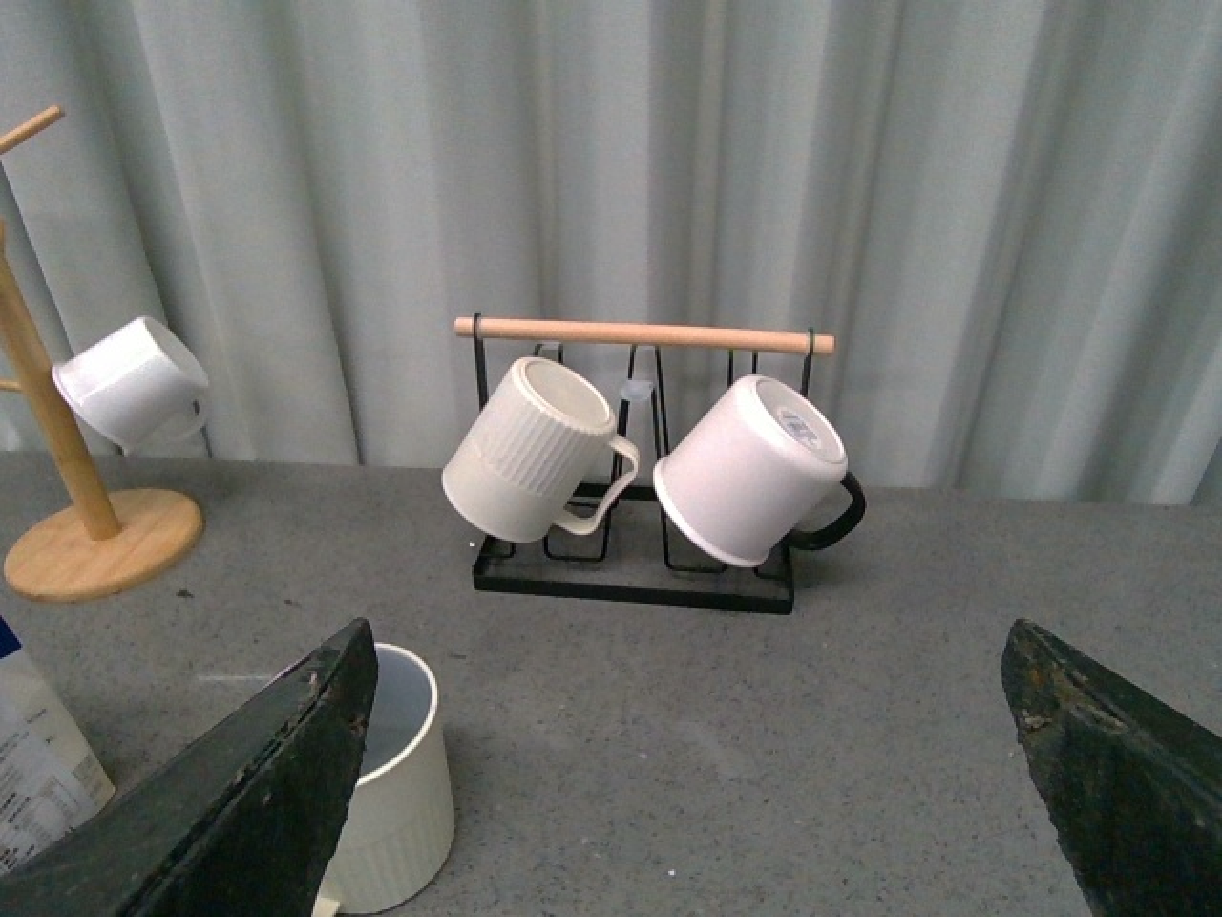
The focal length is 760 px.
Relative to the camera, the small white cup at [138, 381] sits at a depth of 50.7 cm.
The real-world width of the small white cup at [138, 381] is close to 8.4 cm.
